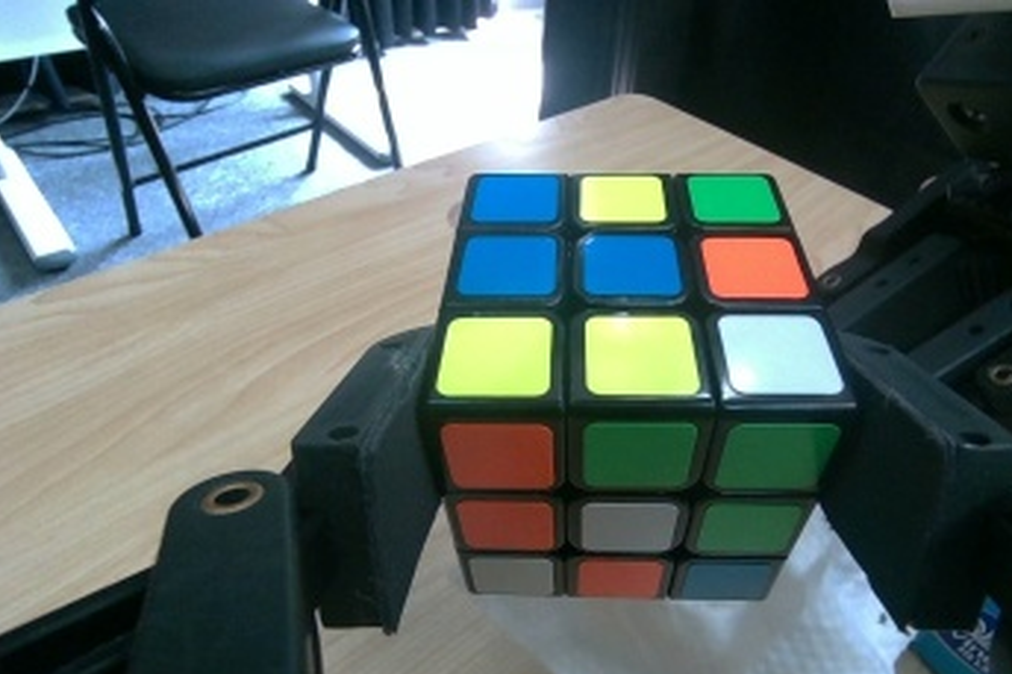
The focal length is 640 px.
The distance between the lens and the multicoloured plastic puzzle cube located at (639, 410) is 7.3 cm.
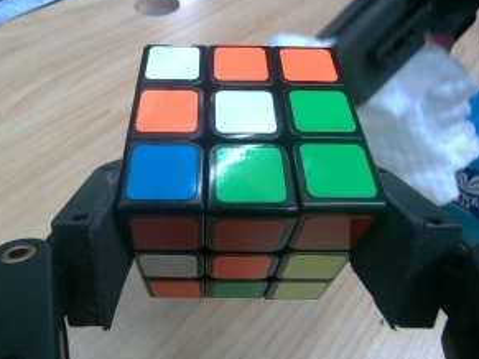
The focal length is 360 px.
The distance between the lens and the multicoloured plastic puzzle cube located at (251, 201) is 6.5 cm.
